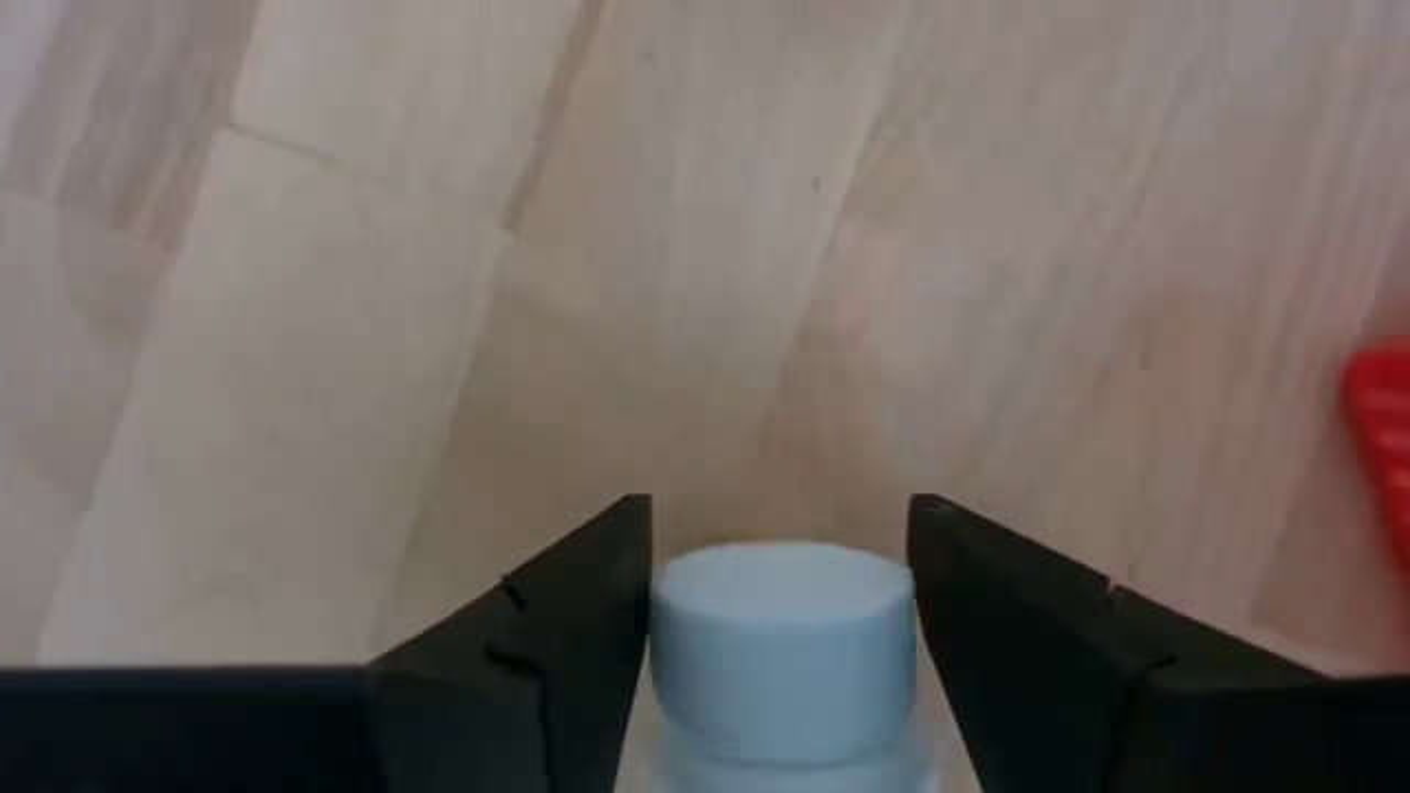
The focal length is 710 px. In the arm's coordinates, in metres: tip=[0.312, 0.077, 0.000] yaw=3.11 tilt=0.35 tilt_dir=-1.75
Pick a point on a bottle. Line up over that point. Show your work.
Bottle: at (783, 642)
Where the gripper would land: (776, 520)
Gap right in the picture ≈ -0.004 m
Gap up in the picture ≈ -0.009 m
Picture right, in the arm's axes = (cos(yaw), sin(yaw)) = (cos(3.11), sin(3.11)) = (-1.000, 0.032)
Picture up, in the arm's axes = (-sin(yaw), cos(yaw)) = (-0.032, -1.000)
Move = gap right × picture right + gap up × picture up = -0.004 × (-1.000, 0.032) + (-0.009) × (-0.032, -1.000) = (0.004, 0.009) m
Target = tip + move = (0.312, 0.077) + (0.004, 0.009) = (0.316, 0.086) m
Length of the move = √(0.004² + 0.009²) = 0.010 m
Already lined up (within 0.02 m)? 0.010 < 0.02, so yes
